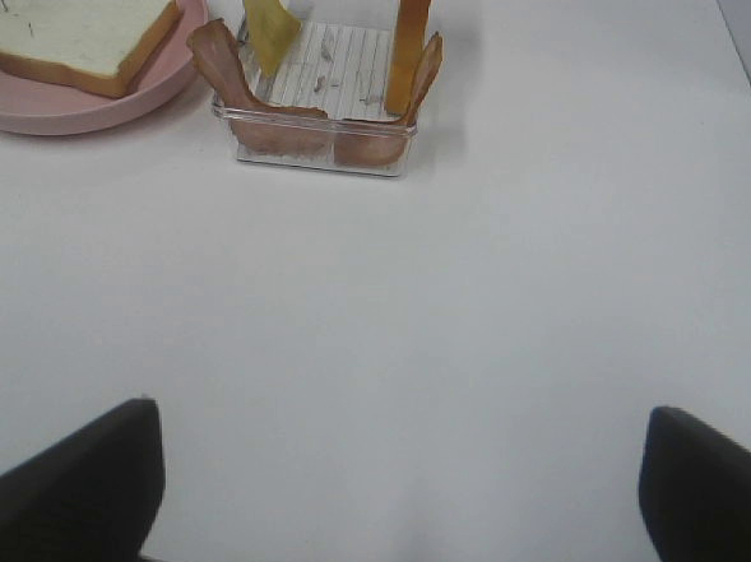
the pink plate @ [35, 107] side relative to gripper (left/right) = Left
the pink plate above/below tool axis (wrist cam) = Up 2.6 cm
